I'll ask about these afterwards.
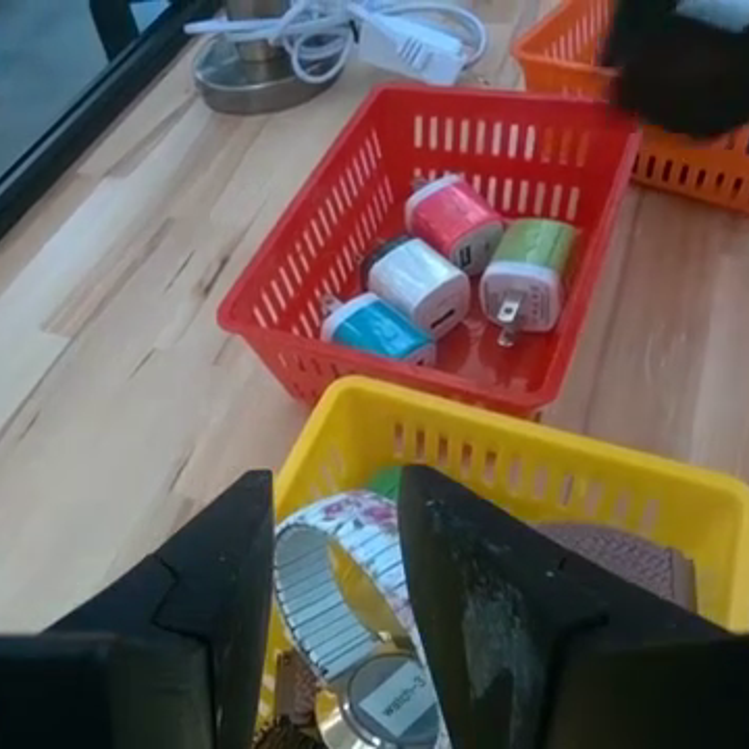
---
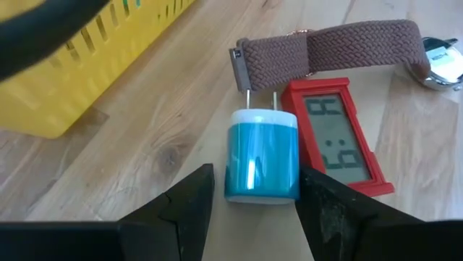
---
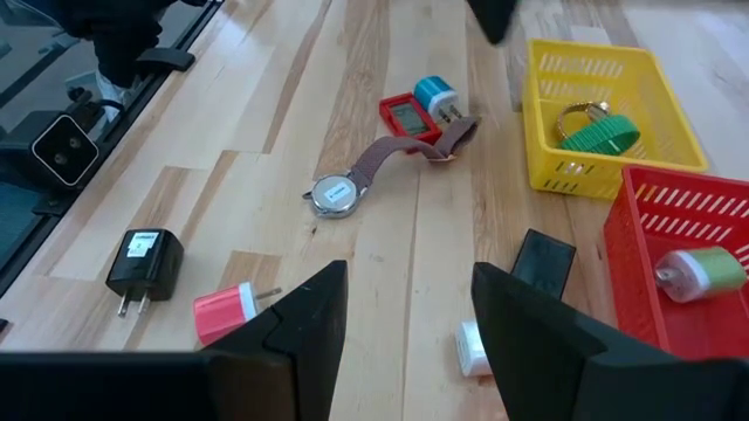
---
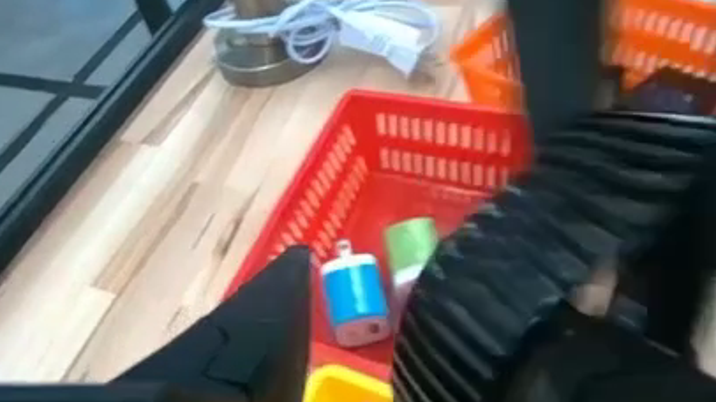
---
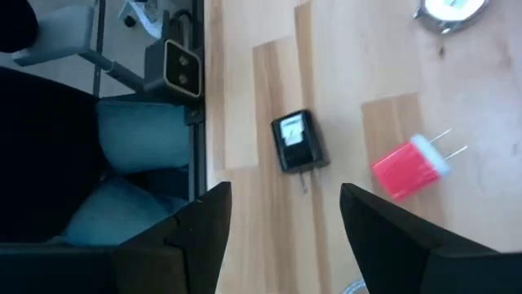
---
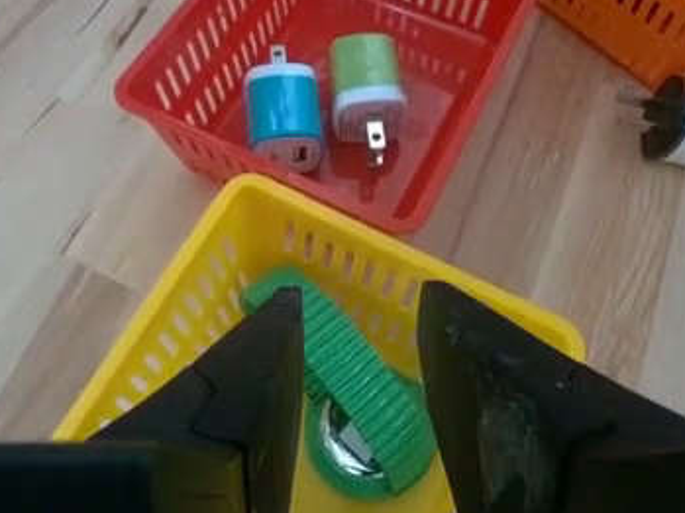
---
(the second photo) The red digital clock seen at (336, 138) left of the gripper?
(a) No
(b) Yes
a
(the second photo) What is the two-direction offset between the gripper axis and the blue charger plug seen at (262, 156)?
0.001 m to the right / 0.017 m up
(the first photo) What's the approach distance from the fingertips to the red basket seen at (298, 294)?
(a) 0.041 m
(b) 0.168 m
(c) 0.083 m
b
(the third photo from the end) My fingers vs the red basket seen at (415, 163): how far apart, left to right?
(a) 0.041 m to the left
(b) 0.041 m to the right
b
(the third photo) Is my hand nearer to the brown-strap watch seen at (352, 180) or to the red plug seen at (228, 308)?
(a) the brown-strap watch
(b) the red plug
b
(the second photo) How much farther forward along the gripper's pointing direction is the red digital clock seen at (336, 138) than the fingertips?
0.012 m
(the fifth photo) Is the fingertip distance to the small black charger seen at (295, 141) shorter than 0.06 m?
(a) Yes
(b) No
b
